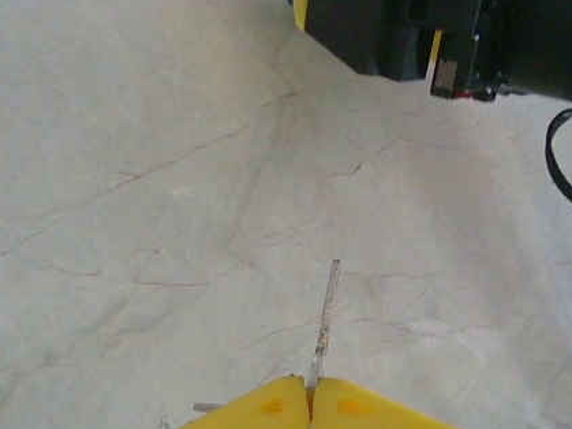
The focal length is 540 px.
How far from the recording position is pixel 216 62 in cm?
23.9

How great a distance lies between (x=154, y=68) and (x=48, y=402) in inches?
5.09

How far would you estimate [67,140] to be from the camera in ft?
0.631

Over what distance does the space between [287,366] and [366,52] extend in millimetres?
137

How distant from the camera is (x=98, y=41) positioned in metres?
0.205

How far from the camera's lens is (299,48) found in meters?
0.274

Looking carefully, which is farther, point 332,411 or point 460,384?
point 460,384

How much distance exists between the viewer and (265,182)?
0.246 metres

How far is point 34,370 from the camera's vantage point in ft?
0.574

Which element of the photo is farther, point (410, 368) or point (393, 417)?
point (410, 368)

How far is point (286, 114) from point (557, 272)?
0.943 ft

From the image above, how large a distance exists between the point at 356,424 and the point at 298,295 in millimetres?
175

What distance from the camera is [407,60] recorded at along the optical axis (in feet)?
0.621

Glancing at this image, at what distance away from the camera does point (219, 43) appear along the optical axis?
0.792 ft

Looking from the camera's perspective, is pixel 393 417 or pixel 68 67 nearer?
pixel 393 417

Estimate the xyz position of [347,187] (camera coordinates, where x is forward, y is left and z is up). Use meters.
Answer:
(0.280, -0.032, 0.014)

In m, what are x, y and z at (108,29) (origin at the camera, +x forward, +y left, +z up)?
(0.209, 0.069, 0.072)
